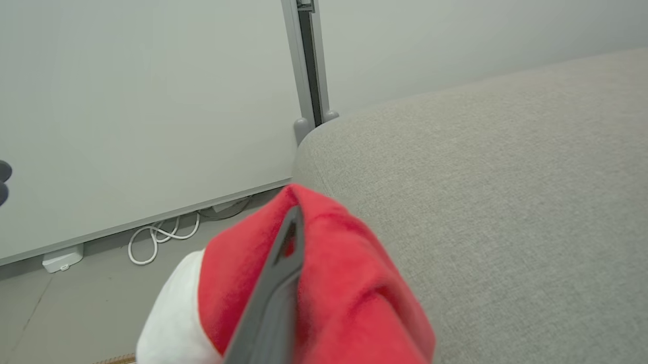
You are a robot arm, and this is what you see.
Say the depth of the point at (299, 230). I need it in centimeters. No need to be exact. about 8 centimeters
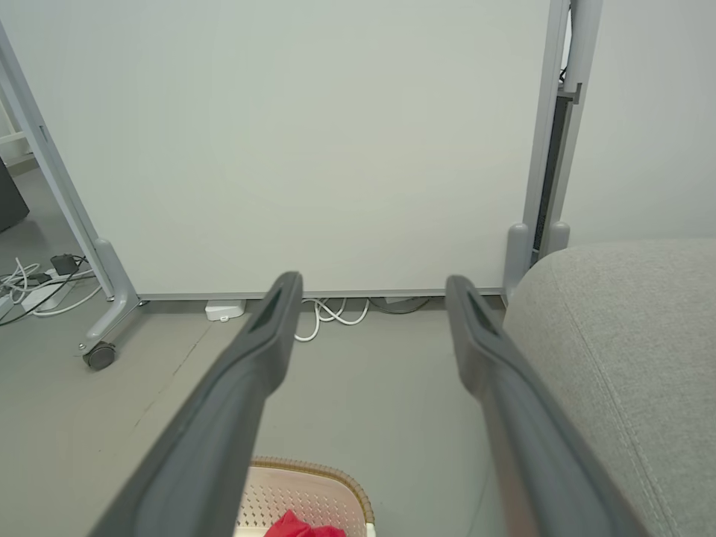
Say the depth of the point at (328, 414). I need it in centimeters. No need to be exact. about 69 centimeters
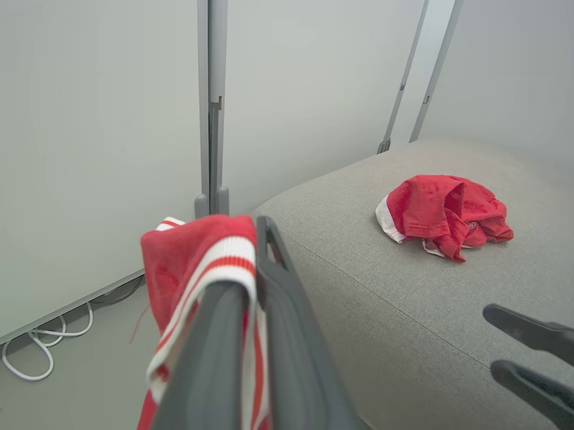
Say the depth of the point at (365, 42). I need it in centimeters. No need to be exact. about 107 centimeters
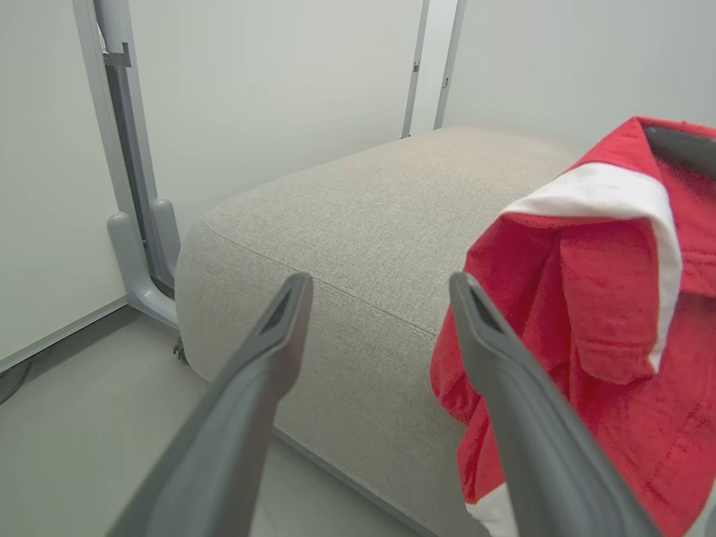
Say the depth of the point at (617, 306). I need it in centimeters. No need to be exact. about 13 centimeters
